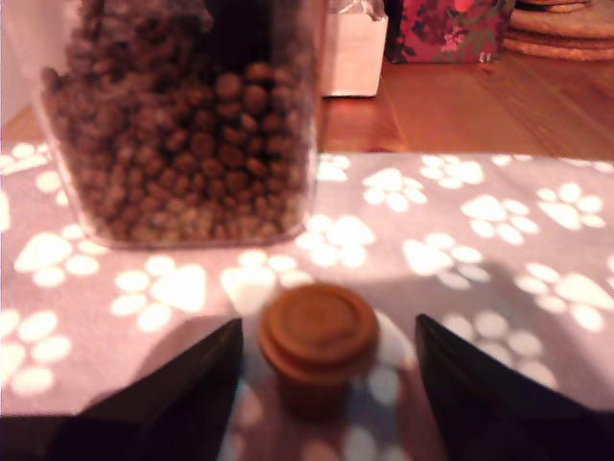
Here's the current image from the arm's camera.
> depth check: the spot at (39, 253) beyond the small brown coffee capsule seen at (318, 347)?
Yep
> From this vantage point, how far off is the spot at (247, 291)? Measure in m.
0.155 m from the camera.
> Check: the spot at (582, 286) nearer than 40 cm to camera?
Yep
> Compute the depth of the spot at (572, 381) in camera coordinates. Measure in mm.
Around 131 mm.
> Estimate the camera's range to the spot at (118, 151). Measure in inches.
The camera is 5.6 in from the spot at (118, 151).
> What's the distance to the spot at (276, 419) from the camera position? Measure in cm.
Depth: 11.9 cm.
